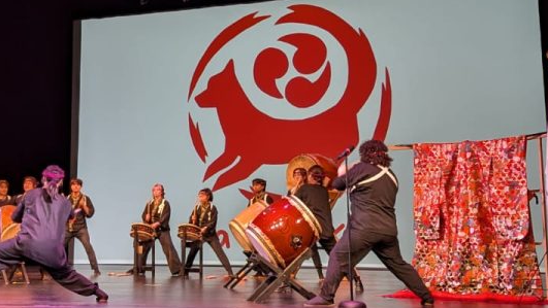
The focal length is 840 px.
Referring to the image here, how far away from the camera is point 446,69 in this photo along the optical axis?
10263 millimetres

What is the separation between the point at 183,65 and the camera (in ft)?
37.3

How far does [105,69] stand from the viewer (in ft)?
38.2

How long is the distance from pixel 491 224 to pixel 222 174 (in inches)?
163

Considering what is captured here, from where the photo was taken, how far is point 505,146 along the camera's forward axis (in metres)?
8.00

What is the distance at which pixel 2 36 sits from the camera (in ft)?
38.7

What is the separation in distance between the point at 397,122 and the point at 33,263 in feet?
17.6

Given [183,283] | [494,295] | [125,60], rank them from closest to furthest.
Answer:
[494,295] → [183,283] → [125,60]

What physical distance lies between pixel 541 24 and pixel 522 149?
2.69 m

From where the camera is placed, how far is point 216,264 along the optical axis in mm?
12207

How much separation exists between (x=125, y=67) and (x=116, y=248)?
2.52 meters

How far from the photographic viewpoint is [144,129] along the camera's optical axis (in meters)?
11.4

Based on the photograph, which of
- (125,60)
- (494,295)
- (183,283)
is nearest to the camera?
(494,295)

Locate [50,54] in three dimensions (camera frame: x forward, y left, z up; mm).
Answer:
(11824, 3221, 1434)

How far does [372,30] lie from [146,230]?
3777mm

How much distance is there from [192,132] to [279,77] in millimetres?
1366

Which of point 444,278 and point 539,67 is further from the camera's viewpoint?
point 539,67

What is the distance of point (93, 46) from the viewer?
11719 mm

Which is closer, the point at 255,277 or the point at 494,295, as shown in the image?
the point at 494,295

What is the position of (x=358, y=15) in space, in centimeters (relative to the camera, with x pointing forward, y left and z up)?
(1062, -104, 173)

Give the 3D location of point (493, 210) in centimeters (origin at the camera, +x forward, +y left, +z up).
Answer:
(796, -196, -50)

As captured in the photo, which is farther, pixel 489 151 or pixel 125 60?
pixel 125 60

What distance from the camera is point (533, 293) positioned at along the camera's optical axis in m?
7.66
